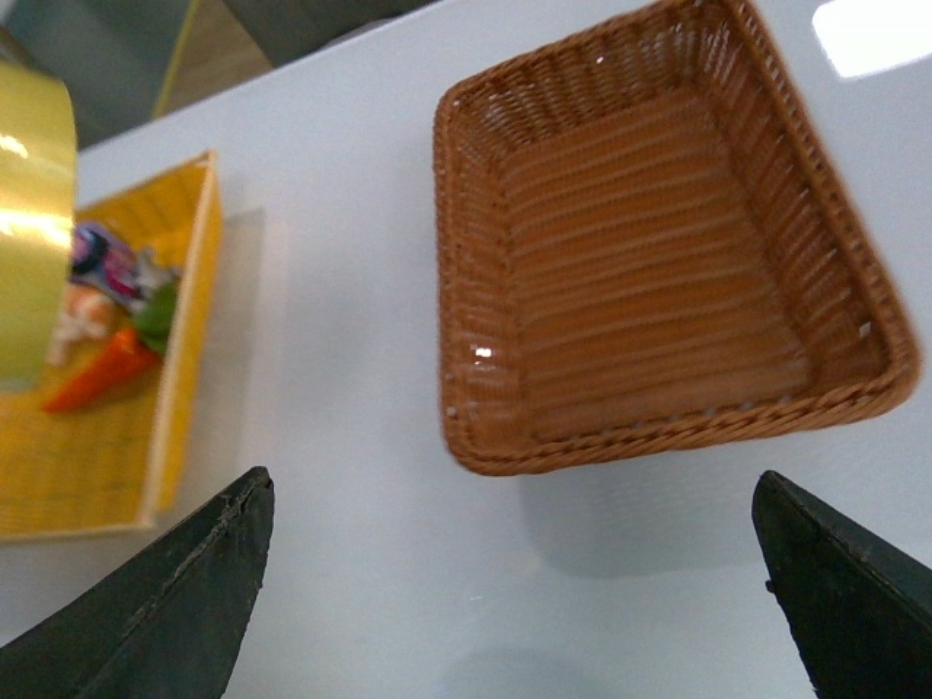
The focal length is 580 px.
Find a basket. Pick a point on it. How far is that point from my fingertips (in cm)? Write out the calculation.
Where the fingertips would meet: at (511, 486), depth ~ 10.0 cm
Basket: at (664, 283), depth ~ 40.3 cm
Ahead = object depth - fingertip depth = 40.3 - 10.0 = 30.3 cm
Right of the fingertips ~ 13.1 cm
Down from the fingertips ~ -7.3 cm
Total distance = sqrt(ahead**2 + right**2 + down**2) = sqrt(30.3**2 + 13.1**2 + (-7.3)**2) = 33.8 cm
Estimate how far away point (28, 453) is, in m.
0.566
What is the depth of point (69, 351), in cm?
61.5
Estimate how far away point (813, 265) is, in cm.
33.2
